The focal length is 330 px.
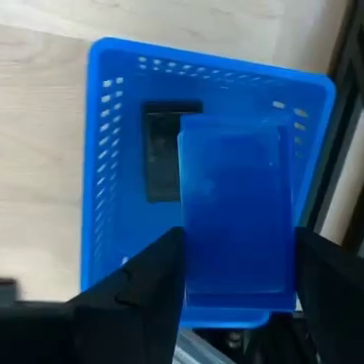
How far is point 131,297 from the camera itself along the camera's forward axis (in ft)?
0.20

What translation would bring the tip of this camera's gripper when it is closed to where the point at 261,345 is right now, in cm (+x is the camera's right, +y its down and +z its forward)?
(3.9, 9.9, 12.2)

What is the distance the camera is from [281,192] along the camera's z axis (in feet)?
0.31

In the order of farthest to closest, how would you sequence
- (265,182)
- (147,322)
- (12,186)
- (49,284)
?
1. (49,284)
2. (12,186)
3. (265,182)
4. (147,322)

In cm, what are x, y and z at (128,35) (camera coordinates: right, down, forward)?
(-3.1, -8.6, 19.5)

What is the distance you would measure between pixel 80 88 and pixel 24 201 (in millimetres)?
87

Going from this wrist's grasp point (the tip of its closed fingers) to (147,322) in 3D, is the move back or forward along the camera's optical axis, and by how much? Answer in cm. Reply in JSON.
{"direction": "back", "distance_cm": 4.7}

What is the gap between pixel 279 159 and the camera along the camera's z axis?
9.4 cm

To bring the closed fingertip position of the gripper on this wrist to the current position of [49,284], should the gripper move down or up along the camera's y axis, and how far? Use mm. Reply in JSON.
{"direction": "down", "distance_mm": 58}

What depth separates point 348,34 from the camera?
19.7 cm

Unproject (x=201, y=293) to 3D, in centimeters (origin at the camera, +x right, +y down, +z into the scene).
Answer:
(0.6, 3.4, 9.9)

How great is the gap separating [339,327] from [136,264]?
4.8cm

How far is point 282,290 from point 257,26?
0.16 meters

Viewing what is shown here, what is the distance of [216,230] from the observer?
3.82 inches

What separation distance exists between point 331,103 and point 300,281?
0.339ft

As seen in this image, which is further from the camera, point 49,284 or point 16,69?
point 49,284

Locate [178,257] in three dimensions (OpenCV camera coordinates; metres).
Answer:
(-0.001, 0.020, 0.086)

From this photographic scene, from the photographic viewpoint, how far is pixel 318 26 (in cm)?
19.8

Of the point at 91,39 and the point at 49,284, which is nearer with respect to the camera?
the point at 91,39

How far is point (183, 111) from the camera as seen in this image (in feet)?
0.63

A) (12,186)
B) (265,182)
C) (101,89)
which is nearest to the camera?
(265,182)

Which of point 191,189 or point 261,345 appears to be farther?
point 261,345

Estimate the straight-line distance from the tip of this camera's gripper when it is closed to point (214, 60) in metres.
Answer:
0.08

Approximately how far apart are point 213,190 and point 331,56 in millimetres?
163

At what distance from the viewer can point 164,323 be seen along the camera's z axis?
0.07 metres

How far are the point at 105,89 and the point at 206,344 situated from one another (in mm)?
190

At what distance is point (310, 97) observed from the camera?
163mm
